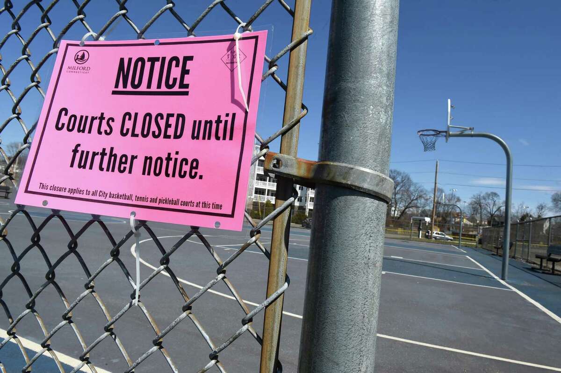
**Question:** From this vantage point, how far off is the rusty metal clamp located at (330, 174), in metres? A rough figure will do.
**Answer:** 0.44 m

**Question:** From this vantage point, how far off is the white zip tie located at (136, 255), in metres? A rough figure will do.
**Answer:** 0.59 m

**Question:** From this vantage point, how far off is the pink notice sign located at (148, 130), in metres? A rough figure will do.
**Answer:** 0.60 m

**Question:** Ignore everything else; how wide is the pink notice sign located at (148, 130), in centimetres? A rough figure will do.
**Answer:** 31 cm

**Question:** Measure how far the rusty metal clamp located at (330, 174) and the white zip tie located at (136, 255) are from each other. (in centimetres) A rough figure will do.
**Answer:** 29 cm

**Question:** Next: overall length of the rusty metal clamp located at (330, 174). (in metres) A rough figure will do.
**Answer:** 0.13 m

